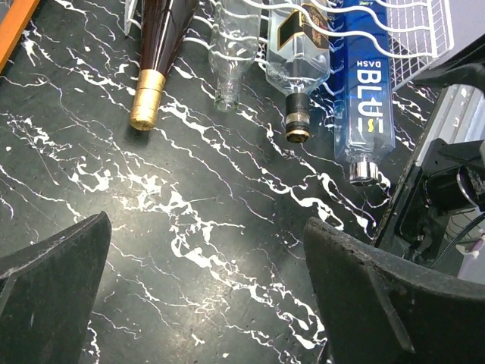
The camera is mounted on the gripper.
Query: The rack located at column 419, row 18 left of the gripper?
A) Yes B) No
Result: B
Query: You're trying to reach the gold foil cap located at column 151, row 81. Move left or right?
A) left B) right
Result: A
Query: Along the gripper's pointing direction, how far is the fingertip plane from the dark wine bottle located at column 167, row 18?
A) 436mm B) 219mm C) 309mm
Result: C
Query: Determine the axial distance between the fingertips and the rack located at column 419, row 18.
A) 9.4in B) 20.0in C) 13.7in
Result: C
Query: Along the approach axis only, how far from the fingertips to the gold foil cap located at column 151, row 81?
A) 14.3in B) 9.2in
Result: B
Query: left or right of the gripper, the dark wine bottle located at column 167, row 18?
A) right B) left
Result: B
